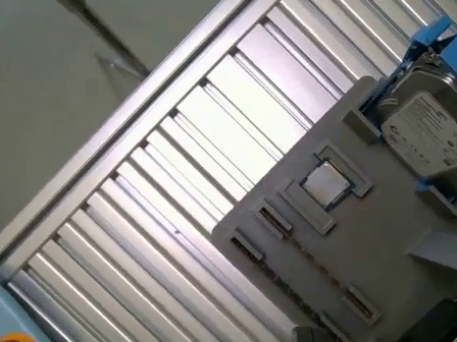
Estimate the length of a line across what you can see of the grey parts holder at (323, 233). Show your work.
Actual size ≈ 16.6 cm
Opposite edges: (285, 311), (414, 182)
Size in pixels = √((414 − 285)² + (311 − 182)²) = 182 px
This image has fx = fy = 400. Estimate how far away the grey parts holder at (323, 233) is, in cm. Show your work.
Distance = focal length × actual size / size in pixels = 400 × 16.6 / 182 = 36.5 cm
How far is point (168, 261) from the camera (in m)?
0.374
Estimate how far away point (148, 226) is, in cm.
37.3
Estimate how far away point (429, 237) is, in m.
0.357
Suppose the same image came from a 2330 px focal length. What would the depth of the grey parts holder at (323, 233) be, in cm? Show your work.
Distance = focal length × actual size / size in pixels = 2330 × 16.6 / 182 = 212.5 cm
